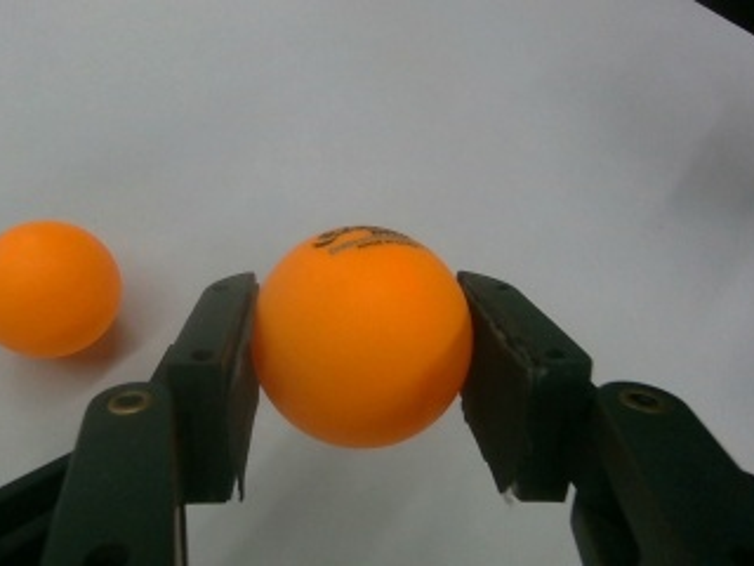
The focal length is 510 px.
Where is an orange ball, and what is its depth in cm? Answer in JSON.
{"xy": [364, 324], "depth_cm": 6.8}
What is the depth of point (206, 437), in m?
0.07
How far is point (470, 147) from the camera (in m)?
0.25
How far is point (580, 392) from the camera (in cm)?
6.4
